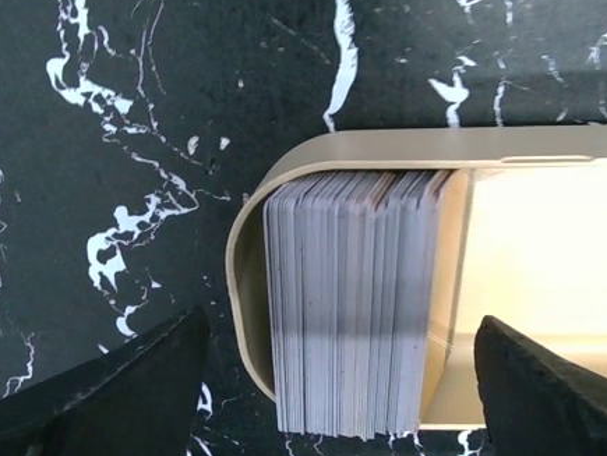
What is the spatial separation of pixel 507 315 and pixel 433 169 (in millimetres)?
89

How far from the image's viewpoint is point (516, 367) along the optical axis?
0.105 meters

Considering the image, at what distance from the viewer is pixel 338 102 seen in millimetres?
190

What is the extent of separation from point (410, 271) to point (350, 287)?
18mm

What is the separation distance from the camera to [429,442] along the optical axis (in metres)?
0.251

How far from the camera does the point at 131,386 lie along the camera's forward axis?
0.316 ft

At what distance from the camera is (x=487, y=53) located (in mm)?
176

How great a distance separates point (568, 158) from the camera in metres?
0.145

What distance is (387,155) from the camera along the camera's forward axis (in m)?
0.157

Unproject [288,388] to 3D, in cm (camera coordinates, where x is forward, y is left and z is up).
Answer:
(17.4, 0.5, -5.1)

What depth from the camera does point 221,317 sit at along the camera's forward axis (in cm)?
23.7

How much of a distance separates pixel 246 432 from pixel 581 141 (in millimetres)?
198

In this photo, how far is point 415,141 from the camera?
6.62 inches

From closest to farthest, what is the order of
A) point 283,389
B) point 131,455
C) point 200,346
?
point 131,455, point 200,346, point 283,389

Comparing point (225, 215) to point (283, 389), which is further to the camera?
point (225, 215)

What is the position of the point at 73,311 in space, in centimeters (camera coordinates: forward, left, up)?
(24.6, 10.1, -3.7)

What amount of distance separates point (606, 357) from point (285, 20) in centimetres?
17.6

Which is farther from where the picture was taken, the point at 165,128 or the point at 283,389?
the point at 165,128

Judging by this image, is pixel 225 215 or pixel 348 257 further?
pixel 225 215

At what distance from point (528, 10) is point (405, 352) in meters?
0.113

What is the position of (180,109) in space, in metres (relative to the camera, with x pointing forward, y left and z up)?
(0.200, 0.043, 0.042)

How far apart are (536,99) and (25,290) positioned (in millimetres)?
220

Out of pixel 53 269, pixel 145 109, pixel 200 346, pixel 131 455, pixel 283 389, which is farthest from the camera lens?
pixel 53 269
